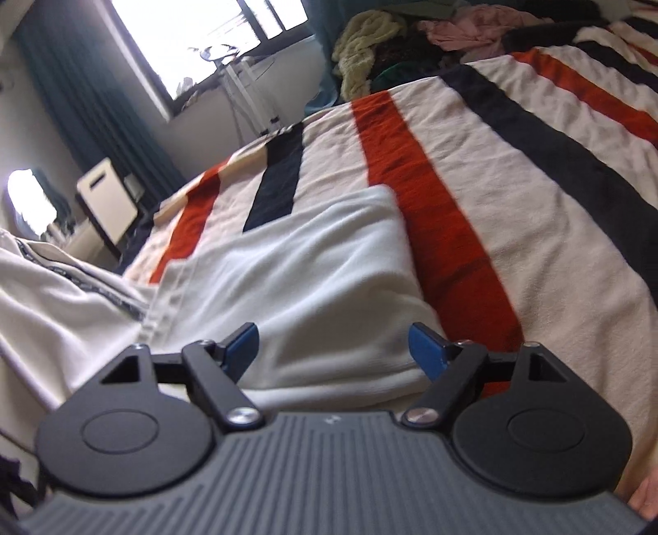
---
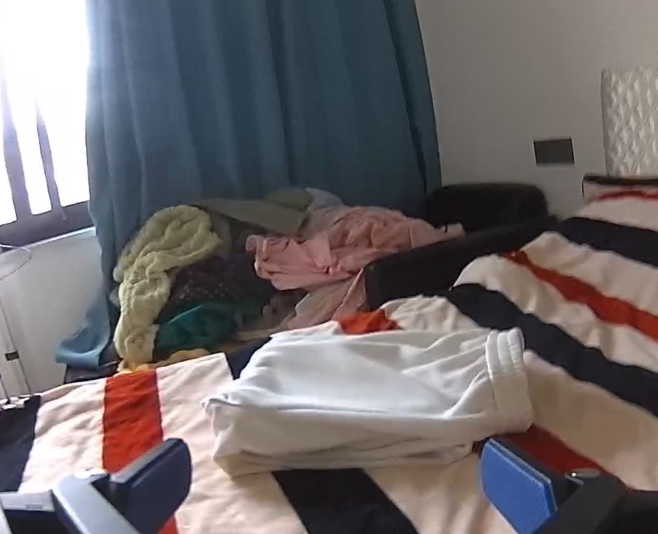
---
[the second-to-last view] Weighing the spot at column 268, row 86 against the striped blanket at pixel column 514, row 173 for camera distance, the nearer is the striped blanket at pixel column 514, row 173.
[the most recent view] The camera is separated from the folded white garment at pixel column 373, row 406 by 0.59m.
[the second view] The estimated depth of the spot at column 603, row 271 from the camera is 0.98m.
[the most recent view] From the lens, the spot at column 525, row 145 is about 1.85m away.
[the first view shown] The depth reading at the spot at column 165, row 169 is 1.81m.
